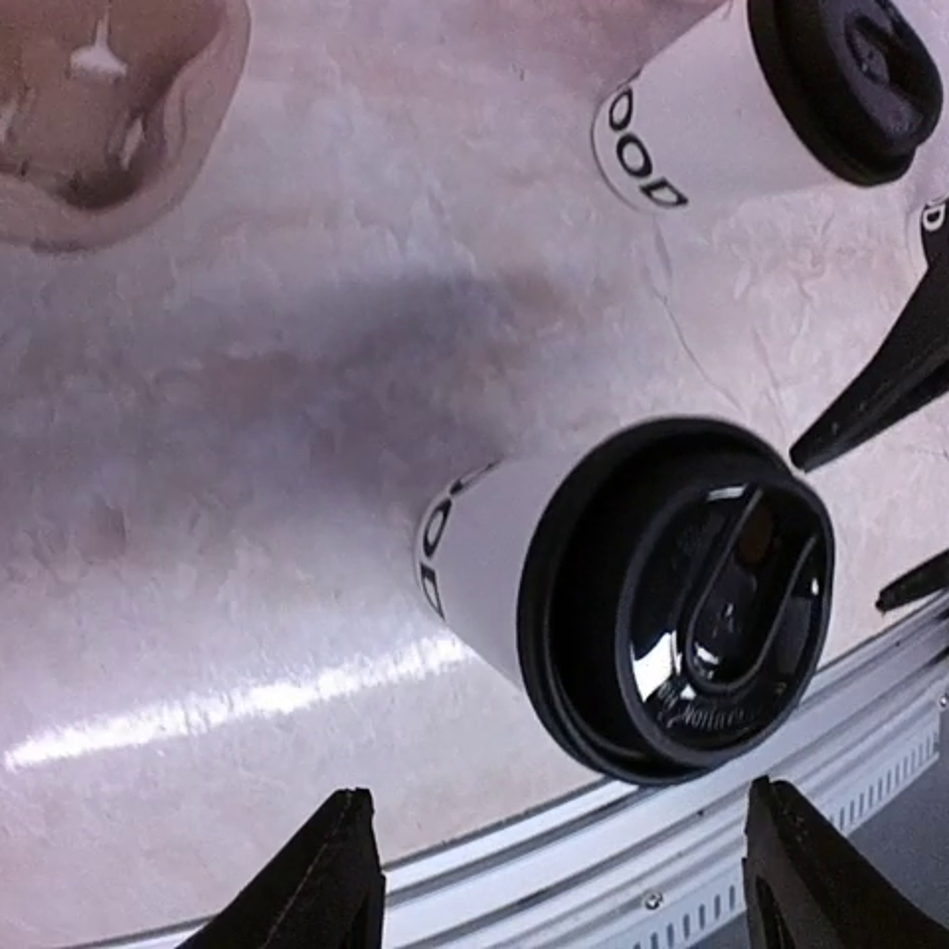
- If the black lid at x=853, y=74 were knocked directly away from the brown cup carrier at x=70, y=113, would it slide toward the left or right edge of the picture?
- right
- If a crop mistakenly cut the brown cup carrier at x=70, y=113 out of the photo, which half was removed, left or right?
- left
